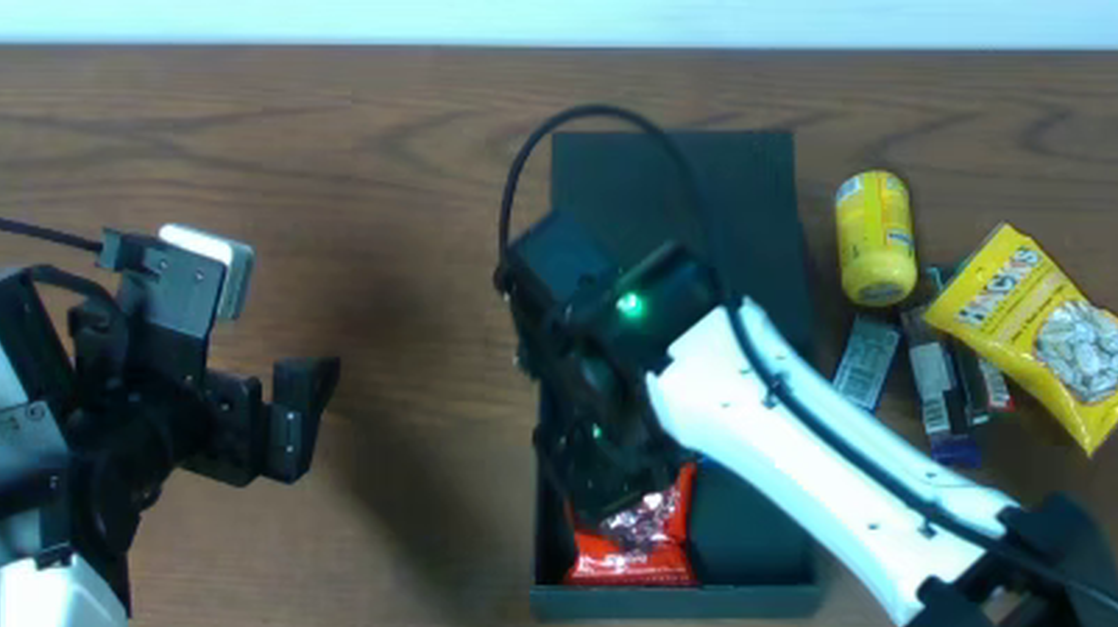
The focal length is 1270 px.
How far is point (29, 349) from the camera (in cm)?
56.6
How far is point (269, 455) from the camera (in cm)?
69.9
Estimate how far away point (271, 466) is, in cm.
70.3
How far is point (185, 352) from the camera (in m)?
0.671
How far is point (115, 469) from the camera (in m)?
0.569
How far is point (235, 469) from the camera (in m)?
0.684
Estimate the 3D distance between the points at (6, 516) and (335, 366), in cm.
25.2
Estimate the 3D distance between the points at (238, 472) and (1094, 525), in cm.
44.4
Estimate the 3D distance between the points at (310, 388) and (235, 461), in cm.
5.6
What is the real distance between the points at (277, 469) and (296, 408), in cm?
4.0
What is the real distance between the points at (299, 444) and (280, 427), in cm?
1.4
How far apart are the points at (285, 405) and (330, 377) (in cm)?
6.1
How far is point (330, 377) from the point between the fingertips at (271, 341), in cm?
4.9
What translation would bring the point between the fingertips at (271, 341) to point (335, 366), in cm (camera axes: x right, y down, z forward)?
4.3, 1.7, -1.7
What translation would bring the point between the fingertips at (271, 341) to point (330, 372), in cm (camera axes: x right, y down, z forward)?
4.3, 2.1, -2.6
